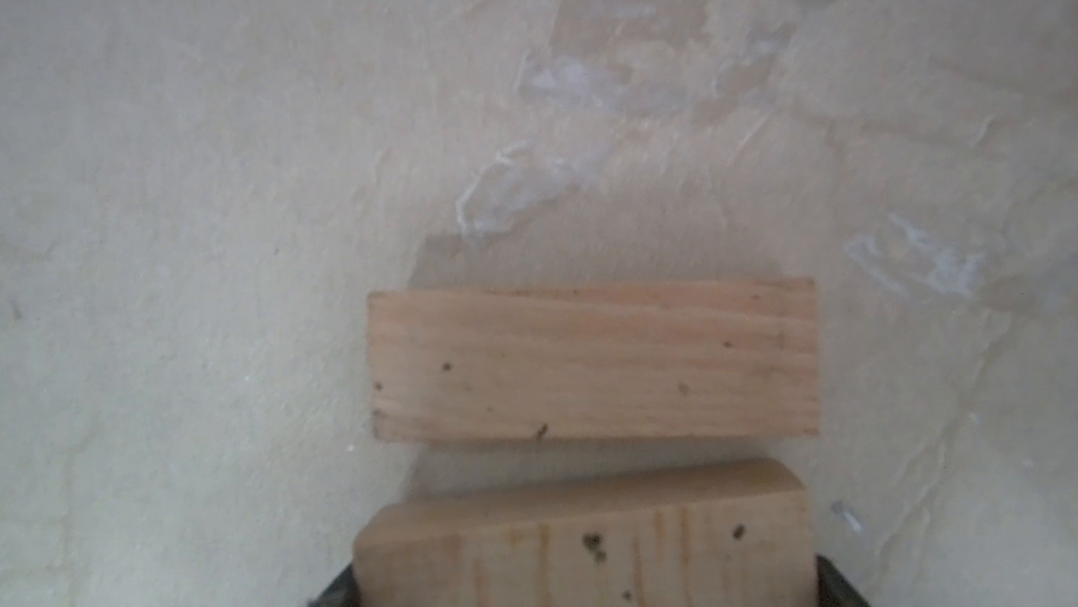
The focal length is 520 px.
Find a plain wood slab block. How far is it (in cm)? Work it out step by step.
Location: (637, 568)
Opposite edges: (362, 600), (814, 549)
Size in pixels = √((814 − 362)² + (600 − 549)²) = 455 px
Real size ≈ 7.3 cm
Depth = focal length × real size ÷ size in pixels = 520 × 7.3 ÷ 455 = 8.3 cm
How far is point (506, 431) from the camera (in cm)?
8.7
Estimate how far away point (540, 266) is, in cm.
10.1
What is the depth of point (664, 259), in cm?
9.9
